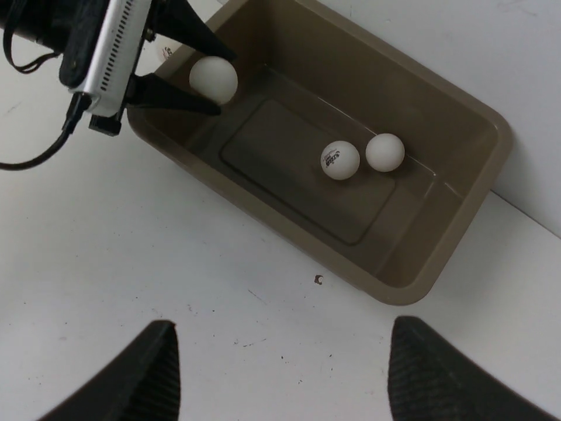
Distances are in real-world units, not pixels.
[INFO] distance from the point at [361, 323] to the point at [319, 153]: 18.8 centimetres.
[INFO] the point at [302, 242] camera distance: 43.7 centimetres.
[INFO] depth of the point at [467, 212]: 46.5 centimetres.
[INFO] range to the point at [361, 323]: 51.0 centimetres.
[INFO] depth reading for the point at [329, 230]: 54.4 centimetres.
